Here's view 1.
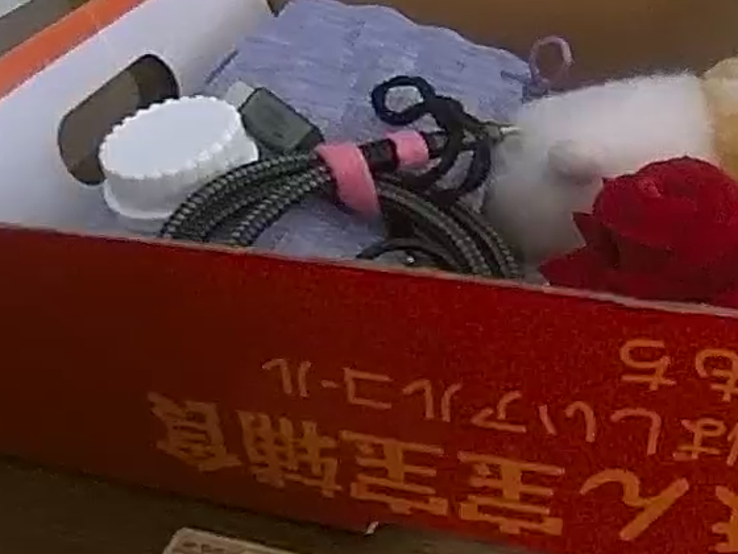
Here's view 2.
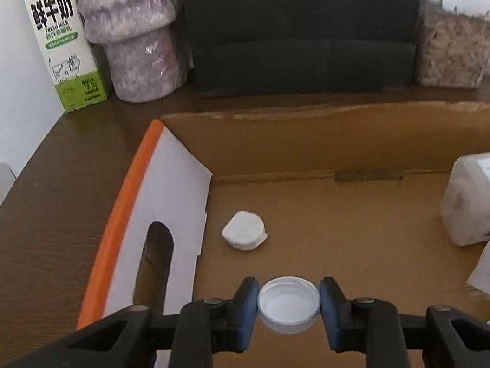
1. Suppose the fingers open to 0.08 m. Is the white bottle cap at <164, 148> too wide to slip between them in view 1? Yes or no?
No
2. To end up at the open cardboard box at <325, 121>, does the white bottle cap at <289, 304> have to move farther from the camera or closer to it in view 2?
farther
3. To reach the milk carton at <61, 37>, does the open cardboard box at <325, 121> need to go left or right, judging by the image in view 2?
left
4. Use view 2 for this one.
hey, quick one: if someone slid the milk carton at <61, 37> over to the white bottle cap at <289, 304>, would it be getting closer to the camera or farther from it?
closer
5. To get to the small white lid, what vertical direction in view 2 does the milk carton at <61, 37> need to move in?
down
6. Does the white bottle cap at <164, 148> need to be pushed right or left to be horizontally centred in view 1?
right
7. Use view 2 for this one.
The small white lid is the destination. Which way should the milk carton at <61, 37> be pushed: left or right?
right
